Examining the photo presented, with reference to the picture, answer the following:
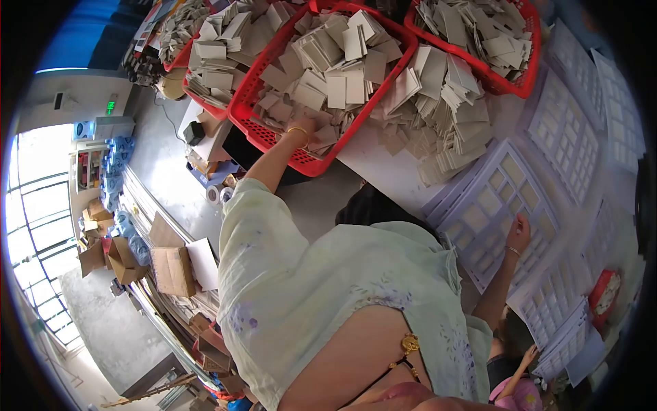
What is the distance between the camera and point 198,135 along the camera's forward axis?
1097mm

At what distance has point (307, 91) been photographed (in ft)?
1.729

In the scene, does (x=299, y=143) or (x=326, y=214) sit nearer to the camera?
(x=299, y=143)

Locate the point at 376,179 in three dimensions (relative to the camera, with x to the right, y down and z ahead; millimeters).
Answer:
(142, -82, 620)

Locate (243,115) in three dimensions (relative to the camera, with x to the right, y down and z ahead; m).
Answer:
(-0.256, -0.275, 0.552)

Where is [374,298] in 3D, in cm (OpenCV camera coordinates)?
(5.1, 10.4, 22.0)

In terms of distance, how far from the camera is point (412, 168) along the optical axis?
580mm

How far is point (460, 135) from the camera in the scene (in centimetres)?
43.6

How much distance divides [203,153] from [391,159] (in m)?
1.191

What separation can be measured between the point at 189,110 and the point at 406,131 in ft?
4.618

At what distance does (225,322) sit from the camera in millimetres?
165

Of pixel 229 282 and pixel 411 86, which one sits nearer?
pixel 229 282

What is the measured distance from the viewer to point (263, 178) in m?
0.383

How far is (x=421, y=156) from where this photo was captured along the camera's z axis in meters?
0.567

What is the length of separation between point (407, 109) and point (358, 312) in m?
0.506

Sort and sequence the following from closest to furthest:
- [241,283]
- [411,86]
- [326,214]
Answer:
1. [241,283]
2. [411,86]
3. [326,214]

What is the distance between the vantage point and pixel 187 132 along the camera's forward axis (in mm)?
1056

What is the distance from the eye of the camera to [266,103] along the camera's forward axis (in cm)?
55.6

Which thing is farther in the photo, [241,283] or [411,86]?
[411,86]

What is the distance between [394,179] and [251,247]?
1.574 feet

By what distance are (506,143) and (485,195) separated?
177 mm

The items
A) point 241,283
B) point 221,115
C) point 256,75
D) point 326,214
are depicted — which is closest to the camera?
point 241,283

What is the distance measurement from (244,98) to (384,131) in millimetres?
424
